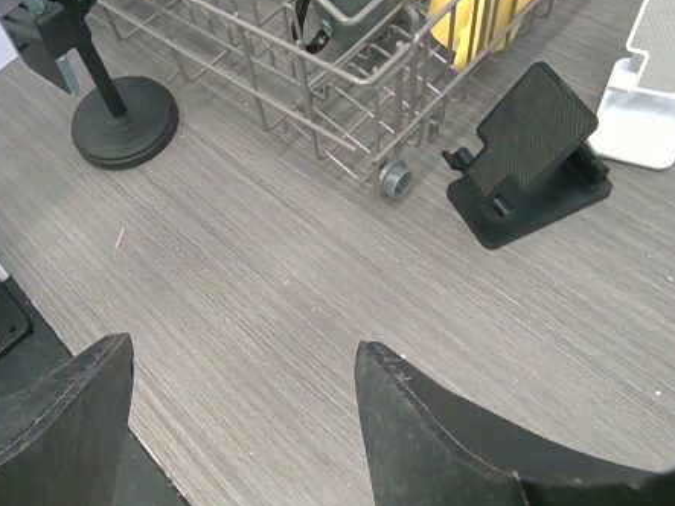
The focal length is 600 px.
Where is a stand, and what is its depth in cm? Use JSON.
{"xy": [535, 174], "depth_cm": 41.3}
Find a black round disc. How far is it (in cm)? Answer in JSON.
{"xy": [113, 144], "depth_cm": 59.1}
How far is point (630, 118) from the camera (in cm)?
49.2
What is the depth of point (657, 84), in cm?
45.9
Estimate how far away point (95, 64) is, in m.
0.519
